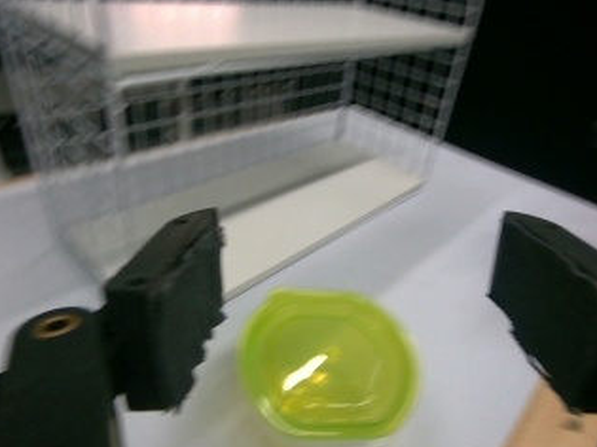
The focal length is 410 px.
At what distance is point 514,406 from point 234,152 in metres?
0.426

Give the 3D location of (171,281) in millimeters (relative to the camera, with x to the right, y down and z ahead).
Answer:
(-22, 10, 72)

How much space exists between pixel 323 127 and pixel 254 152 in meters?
0.153

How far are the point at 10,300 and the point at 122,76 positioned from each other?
21.3 cm

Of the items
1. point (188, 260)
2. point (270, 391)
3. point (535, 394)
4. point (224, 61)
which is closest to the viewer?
point (188, 260)

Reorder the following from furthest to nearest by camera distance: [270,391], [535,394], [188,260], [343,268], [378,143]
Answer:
[378,143] → [343,268] → [535,394] → [270,391] → [188,260]

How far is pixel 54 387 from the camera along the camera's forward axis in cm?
5.3

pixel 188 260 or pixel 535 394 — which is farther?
pixel 535 394

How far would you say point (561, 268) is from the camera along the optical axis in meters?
0.075

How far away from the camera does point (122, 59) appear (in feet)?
0.689

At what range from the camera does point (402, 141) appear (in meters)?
0.666

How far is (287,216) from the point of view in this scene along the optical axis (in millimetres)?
435

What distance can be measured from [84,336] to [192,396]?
0.233 meters

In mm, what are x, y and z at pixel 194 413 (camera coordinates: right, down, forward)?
(-65, 120, 262)

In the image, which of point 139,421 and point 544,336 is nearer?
point 544,336

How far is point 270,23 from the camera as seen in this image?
33.7 cm

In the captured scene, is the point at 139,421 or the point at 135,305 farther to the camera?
the point at 139,421

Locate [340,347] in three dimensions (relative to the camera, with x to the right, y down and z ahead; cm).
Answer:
(2.5, 7.4, 24.5)

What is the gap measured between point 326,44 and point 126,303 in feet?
0.902

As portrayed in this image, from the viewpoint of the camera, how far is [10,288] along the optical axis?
1.083ft

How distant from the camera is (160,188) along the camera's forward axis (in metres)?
0.462

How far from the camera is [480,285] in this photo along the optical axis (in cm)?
39.5

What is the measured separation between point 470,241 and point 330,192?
0.170m
